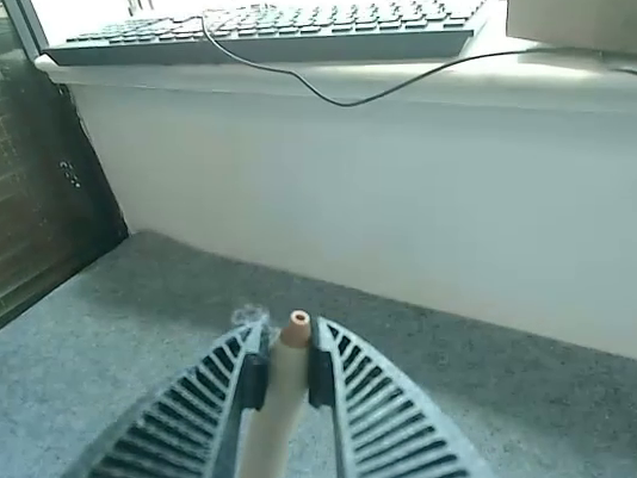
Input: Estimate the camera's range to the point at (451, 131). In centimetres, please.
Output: 45.3 centimetres
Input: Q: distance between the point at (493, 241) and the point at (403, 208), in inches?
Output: 3.5 inches
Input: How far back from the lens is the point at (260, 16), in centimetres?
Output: 52.0 centimetres
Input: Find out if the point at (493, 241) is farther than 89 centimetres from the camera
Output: No
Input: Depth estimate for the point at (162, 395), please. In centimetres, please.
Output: 10.0 centimetres
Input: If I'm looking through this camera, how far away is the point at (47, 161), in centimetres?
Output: 72.8 centimetres
